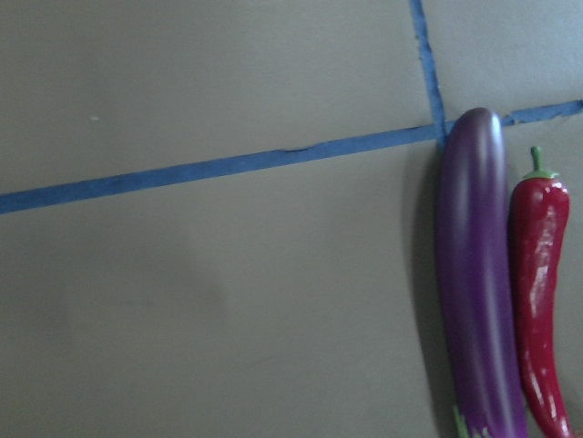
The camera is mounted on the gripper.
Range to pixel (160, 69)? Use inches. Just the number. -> 9.5
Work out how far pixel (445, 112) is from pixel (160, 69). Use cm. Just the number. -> 18.5
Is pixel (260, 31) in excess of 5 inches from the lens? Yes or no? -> Yes
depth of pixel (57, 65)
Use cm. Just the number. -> 22.7
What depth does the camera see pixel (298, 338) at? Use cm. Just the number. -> 25.5
